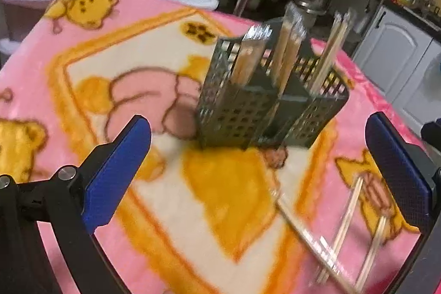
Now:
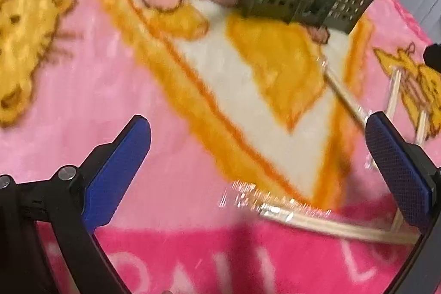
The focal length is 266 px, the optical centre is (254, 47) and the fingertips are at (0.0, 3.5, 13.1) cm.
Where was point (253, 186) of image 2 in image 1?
out of view
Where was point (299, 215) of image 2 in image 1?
out of view
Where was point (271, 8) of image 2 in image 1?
[227, 139]
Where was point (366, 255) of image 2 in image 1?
out of view
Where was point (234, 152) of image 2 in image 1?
[185, 281]
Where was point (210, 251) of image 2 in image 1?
out of view
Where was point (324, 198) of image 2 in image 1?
out of view
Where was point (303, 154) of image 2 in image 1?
[247, 280]
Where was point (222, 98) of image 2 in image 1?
[176, 236]
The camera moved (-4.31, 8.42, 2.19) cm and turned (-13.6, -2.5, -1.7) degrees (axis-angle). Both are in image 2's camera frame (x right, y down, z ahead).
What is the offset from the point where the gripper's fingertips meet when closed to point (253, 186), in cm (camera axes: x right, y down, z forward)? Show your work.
In image 1: out of view, so can't triangulate
Depth by eye ≈ 16.7 cm
Right of the camera ≈ 0.0 cm
Down from the camera ≈ 9.7 cm
From the fingertips = (right, down, depth) - fingertips = (0.0, 9.7, 16.7) - (0.0, 3.5, 13.1) = (0.0, 6.2, 3.6) cm
Between the fingers? no
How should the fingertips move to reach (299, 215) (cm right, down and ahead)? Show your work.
In image 1: out of view, so can't triangulate
Depth by eye ≈ 15.4 cm
Right of the camera ≈ 3.1 cm
Down from the camera ≈ 11.6 cm
From the fingertips = (right, down, depth) - fingertips = (3.1, 11.6, 15.4) - (0.0, 3.5, 13.1) = (3.1, 8.1, 2.3) cm
Between the fingers? no
